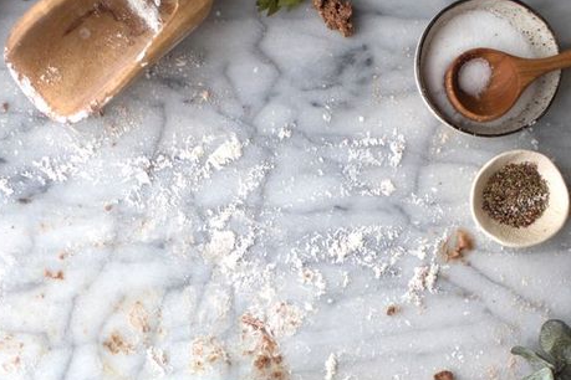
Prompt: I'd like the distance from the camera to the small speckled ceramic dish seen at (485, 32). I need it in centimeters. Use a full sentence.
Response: The small speckled ceramic dish seen at (485, 32) lies at roughly 80.2 centimeters from the camera.

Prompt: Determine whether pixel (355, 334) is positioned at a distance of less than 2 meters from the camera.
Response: Yes

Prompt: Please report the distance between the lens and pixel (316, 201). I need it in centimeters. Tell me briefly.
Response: The camera sees pixel (316, 201) at a depth of 81.4 centimeters.

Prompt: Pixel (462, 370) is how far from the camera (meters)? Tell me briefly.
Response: Pixel (462, 370) sits 0.819 meters from the camera.

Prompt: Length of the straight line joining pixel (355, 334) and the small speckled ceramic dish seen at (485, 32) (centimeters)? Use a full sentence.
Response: The estimated distance from the small speckled ceramic dish seen at (485, 32) to pixel (355, 334) is 17.0 centimeters.

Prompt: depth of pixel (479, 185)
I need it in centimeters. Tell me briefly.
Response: Pixel (479, 185) is at a depth of 79.6 centimeters.

